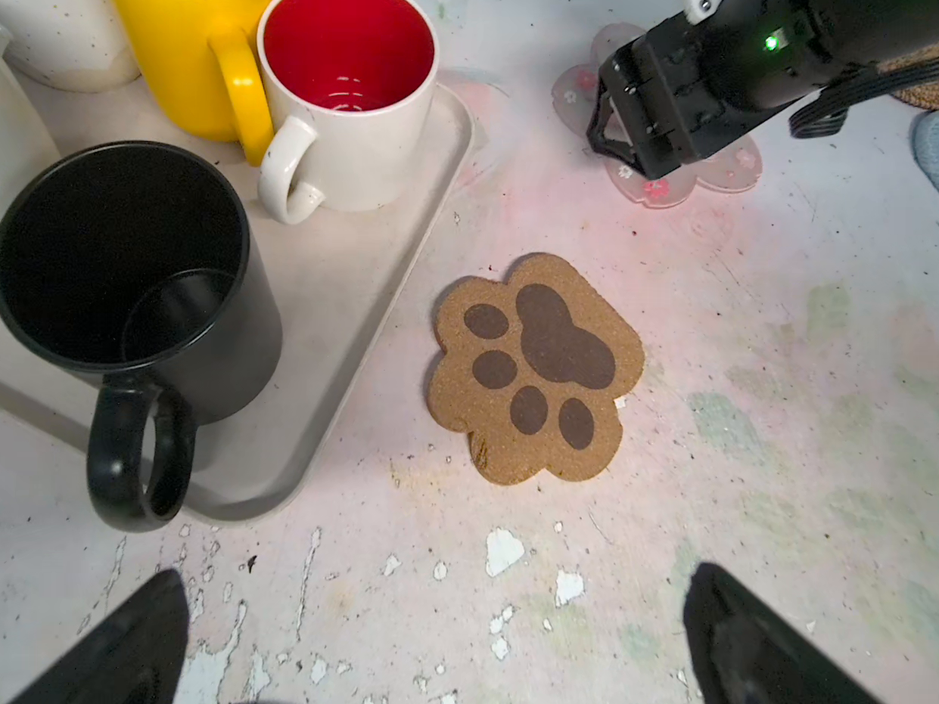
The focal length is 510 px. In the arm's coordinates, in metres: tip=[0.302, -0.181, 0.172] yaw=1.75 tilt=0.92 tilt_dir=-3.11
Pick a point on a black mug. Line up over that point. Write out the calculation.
Black mug: pixel (129, 271)
Where the gripper would land: (371, 550)
Gap right in the picture ≈ -0.119 m
Gap up in the picture ≈ 0.110 m
Picture right, in the arm's axes = (cos(yaw), sin(yaw)) = (cos(1.75), sin(1.75)) = (-0.178, 0.984)
Picture up, in the arm's axes = (-sin(yaw), cos(yaw)) = (-0.984, -0.178)
Move = gap right · picture right + gap up · picture up = -0.119 · (-0.178, 0.984) + 0.110 · (-0.984, -0.178) = (-0.087, -0.137) m
New position = tip + move = (0.302, -0.181) + (-0.087, -0.137) = (0.215, -0.318) m
Distance to move = √((-0.087)² + (-0.137)²) = 0.162 m
Lined up before moving (within 0.02 m)? 0.162 ≥ 0.02, so no
